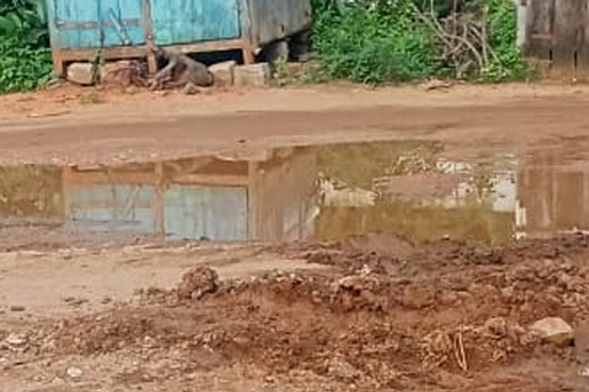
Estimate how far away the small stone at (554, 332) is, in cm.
433.6
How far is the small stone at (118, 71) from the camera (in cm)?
1112.5
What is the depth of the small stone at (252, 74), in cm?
1080.5
